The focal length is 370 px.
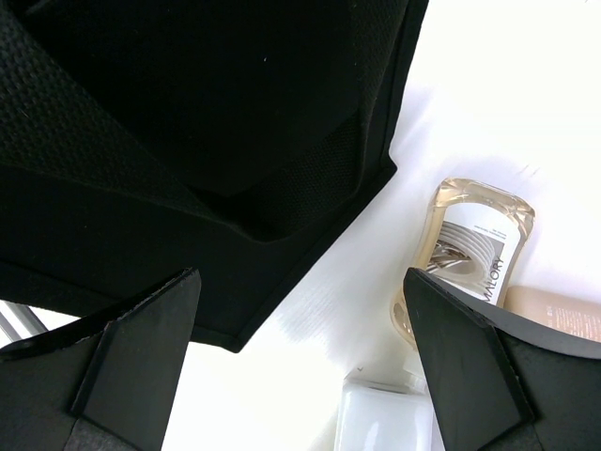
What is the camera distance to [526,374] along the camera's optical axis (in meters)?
0.065

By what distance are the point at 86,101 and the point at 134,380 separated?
0.074 m

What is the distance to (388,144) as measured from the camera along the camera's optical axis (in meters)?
0.345

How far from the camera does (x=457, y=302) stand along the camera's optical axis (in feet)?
0.335

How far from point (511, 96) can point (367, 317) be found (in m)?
0.284

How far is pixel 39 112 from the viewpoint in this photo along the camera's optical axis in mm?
89

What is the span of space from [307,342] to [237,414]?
9.3 centimetres

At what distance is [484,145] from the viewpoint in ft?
1.258

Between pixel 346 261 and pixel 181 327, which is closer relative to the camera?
pixel 181 327

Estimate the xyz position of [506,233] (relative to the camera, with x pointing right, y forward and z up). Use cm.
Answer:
(17.5, 31.5, -0.3)

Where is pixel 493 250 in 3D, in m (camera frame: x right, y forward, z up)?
(0.161, 0.312, -0.018)

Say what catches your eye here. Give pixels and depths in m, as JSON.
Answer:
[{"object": "beige pack", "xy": [560, 315], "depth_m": 0.288}, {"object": "pale cream bottle", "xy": [470, 249], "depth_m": 0.313}]

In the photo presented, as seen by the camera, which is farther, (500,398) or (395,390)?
(395,390)

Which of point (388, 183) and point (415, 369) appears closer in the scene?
point (415, 369)

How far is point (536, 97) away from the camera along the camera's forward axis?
39.1cm

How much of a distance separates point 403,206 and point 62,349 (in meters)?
0.341

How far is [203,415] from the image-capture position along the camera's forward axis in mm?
343

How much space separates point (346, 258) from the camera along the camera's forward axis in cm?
36.7
